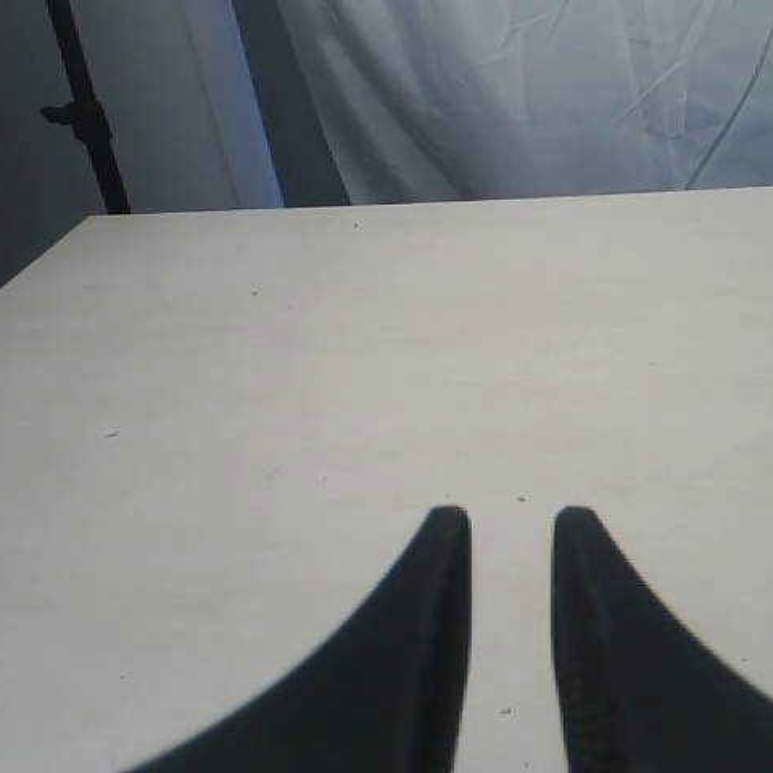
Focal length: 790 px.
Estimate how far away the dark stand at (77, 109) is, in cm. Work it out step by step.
Actual span ~ 4.7 cm
Edge pixels: (48, 119), (100, 102)
Span in pixels = sqrt((100 - 48)**2 + (119 - 102)**2) = 55 px
Depth = focal length * actual span / span in pixels = 790 * 4.7 / 55 = 67.5 cm
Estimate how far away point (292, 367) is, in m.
0.455
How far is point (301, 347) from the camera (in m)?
0.473
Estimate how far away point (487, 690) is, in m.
0.276
